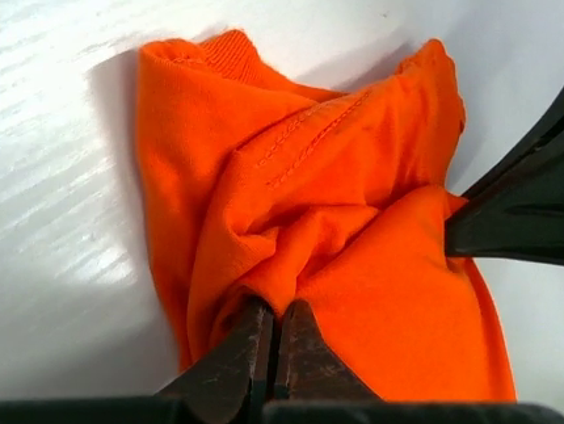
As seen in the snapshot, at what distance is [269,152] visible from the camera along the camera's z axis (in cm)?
14.4

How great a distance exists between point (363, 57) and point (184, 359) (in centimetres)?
13.6

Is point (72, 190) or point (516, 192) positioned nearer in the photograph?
point (72, 190)

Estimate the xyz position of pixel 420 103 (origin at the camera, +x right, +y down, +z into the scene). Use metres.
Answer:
(0.054, -0.042, 0.202)

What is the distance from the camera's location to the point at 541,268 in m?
0.404

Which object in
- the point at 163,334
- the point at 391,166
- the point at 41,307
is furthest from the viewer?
the point at 391,166

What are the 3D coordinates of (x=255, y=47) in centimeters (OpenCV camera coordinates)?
(-0.8, -4.8, 15.6)

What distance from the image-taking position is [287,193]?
0.501 ft

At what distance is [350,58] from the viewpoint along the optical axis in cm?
20.1

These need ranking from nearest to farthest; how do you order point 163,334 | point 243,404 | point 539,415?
1. point 539,415
2. point 243,404
3. point 163,334

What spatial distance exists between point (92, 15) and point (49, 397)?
0.089 m

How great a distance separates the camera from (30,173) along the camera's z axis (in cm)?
11.4

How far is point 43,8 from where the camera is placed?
116 mm

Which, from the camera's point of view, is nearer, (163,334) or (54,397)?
(54,397)

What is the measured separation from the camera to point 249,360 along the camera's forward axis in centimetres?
9.4

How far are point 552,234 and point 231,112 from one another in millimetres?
156

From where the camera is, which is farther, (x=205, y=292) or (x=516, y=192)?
(x=516, y=192)

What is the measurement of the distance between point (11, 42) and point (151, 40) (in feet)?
0.115

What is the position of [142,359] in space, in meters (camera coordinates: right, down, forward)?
(-0.037, 0.039, 0.134)

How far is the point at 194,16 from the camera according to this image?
146 mm

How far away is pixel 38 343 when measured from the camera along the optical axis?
11.5 centimetres

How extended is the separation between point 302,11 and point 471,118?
14.9 cm

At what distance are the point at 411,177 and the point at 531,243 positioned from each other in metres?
0.066
